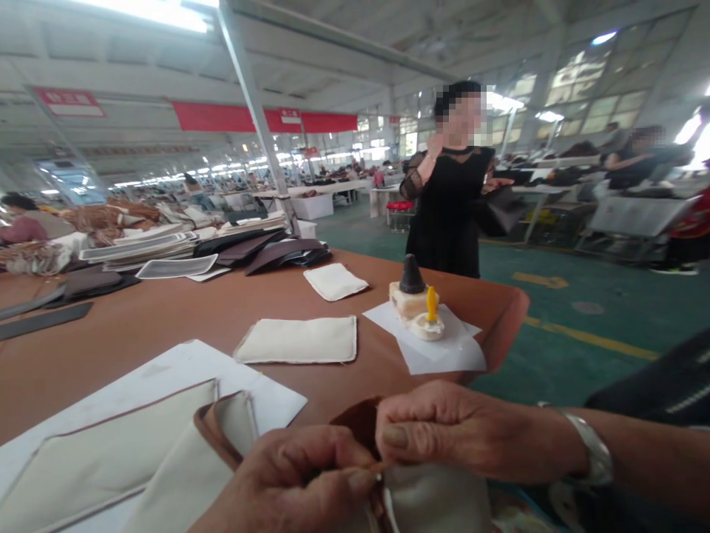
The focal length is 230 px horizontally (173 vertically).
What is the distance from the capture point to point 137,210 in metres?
1.614

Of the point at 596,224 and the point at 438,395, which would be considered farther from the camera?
the point at 596,224

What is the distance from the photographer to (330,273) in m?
0.977

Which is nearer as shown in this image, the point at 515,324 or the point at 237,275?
the point at 515,324

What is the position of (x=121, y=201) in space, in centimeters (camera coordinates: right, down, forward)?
(-163.3, -60.5, 156.1)

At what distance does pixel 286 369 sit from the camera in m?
0.525

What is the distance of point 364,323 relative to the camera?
655 millimetres

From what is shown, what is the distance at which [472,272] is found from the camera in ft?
4.705

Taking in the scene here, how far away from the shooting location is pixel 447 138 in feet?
3.739

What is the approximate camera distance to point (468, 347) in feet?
1.802

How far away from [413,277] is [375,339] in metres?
0.233

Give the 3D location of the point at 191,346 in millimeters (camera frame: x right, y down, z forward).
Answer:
(-454, 297, 617)

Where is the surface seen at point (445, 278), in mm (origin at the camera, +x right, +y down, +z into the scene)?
(317, 56, 831)

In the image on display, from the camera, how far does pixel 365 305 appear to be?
743 millimetres

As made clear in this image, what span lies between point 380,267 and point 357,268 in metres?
0.098

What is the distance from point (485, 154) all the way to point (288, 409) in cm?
147.3

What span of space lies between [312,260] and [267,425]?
0.839 meters

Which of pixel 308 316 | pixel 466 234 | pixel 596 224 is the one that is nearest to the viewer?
pixel 308 316

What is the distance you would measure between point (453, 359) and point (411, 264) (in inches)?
11.74

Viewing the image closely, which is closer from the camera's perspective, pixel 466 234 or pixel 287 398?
pixel 287 398

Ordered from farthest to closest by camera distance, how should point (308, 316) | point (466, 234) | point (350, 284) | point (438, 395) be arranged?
point (466, 234), point (350, 284), point (308, 316), point (438, 395)

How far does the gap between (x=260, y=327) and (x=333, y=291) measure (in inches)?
11.32

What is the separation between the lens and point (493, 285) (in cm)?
82.1
